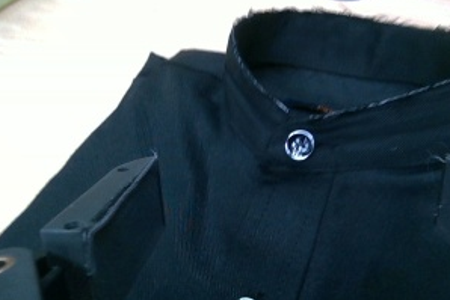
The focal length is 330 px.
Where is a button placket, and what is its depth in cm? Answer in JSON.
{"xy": [298, 146], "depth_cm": 12.4}
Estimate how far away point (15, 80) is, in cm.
20.9
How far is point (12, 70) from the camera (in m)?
0.215
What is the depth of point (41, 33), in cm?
23.7
